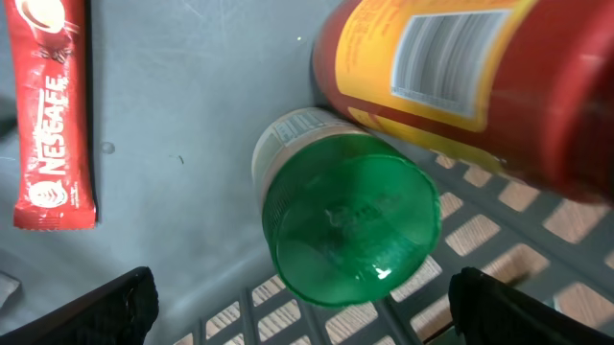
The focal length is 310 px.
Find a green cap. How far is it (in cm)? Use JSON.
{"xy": [350, 211], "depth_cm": 10.7}
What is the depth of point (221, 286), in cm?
20.5
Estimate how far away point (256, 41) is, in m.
0.16
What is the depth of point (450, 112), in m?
0.08
